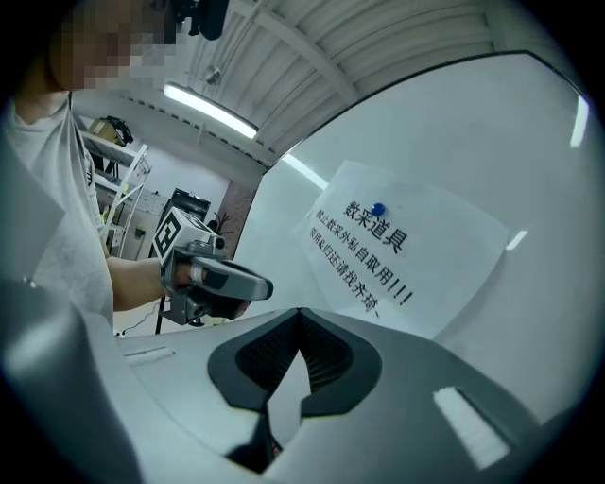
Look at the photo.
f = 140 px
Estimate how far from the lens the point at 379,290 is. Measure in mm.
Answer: It's roughly 160mm from the lens.
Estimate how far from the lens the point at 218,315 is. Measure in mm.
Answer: It's roughly 180mm from the lens.
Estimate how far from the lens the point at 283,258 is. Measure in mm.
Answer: It's roughly 353mm from the lens.
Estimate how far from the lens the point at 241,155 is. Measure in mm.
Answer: It's roughly 2222mm from the lens.
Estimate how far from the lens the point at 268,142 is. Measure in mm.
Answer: It's roughly 1916mm from the lens.
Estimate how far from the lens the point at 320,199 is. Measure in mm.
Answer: It's roughly 308mm from the lens.
